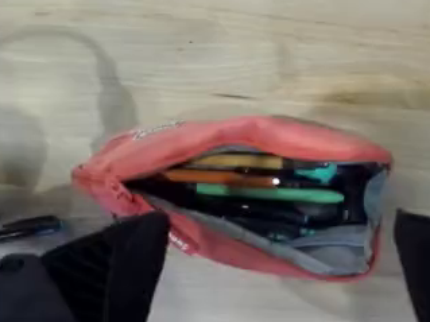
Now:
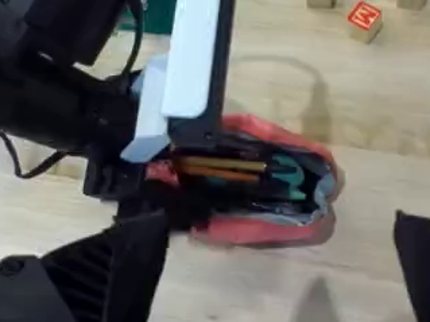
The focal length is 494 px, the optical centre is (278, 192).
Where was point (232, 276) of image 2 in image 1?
[253, 298]
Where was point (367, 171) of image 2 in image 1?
[420, 142]
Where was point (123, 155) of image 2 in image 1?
hidden
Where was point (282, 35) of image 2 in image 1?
out of view
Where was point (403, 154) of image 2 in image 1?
out of view
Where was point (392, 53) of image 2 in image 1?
out of view
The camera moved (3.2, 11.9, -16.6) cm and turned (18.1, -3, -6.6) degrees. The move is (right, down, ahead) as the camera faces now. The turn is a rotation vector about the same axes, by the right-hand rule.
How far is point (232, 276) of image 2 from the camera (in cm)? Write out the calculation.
Same point in image 1: (253, 298)
Lens distortion: small
Without the rotation = (253, 298) rotated by (-18.1, 3, 6.6) degrees = (254, 476)
Shift in y = 476 - 276 = 200 px
Pixels from centre = 476 - 192 = 284 px
Depth = (focal length · move down - pixels from centre · move ahead) / shift = (494 · 11.9 - 284 · (-16.6)) / 200 = (5878.6 - (-4714.4)) / 200 = 10593 / 200 = 53.0 cm
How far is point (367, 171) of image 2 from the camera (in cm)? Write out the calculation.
Same point in image 1: (420, 142)
Lens distortion: small
Without the rotation = (420, 142) rotated by (-18.1, 3, 6.6) degrees = (448, 319)
Shift in y = 319 - 171 = 148 px
Pixels from centre = 319 - 192 = 127 px
Depth = (focal length · move down - pixels from centre · move ahead) / shift = (494 · 11.9 - 127 · (-16.6)) / 148 = (5878.6 - (-2108.2)) / 148 = 7986.8 / 148 = 54.0 cm
